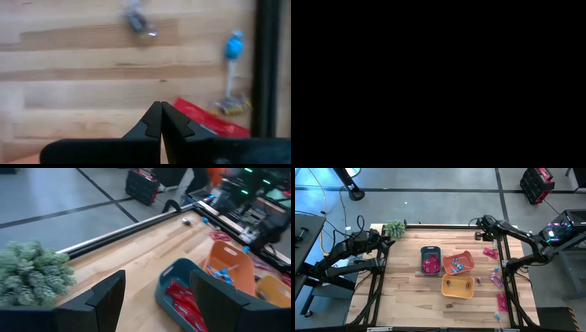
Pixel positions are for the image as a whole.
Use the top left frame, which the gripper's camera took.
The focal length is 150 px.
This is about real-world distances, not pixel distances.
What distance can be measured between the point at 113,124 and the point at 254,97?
7.90 inches

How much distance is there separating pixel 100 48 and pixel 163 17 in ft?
0.319

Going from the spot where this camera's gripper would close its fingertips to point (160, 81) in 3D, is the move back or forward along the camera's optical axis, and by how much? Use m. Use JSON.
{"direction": "forward", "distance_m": 0.100}

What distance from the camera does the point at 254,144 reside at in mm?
35

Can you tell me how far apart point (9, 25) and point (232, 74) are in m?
0.323

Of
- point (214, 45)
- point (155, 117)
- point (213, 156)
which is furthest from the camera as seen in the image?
point (214, 45)

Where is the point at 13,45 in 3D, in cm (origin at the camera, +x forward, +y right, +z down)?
(21.5, -19.7, -5.3)

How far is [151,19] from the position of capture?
20.0 centimetres

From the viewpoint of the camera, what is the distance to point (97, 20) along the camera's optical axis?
0.205 meters

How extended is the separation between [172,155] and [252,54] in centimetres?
19.1

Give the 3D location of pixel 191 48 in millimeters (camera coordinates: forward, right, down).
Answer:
(202, 58, -46)

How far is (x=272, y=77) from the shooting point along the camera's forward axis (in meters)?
0.185

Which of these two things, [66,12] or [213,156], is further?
[66,12]

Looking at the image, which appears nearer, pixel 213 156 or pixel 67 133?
pixel 213 156

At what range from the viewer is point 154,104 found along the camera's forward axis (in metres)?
0.099

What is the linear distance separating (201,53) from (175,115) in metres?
0.146

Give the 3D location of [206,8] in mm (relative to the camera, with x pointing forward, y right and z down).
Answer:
(195, 76, -98)

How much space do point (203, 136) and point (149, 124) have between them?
24mm

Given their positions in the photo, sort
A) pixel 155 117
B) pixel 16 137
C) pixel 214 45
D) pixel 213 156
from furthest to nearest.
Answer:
pixel 16 137 > pixel 214 45 > pixel 155 117 > pixel 213 156

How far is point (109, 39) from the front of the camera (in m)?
0.207

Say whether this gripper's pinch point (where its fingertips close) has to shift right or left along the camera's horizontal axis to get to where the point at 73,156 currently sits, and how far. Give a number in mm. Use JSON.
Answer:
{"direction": "left", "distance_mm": 28}

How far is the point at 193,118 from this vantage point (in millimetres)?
208

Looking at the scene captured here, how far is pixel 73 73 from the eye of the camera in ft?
0.704

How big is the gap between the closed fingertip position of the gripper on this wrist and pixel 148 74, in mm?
104

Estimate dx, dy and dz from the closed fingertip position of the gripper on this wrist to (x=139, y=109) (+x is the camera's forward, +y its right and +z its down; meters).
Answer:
(0.105, -0.023, 0.021)

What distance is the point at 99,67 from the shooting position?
212 mm

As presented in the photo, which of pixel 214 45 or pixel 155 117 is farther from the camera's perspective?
pixel 214 45
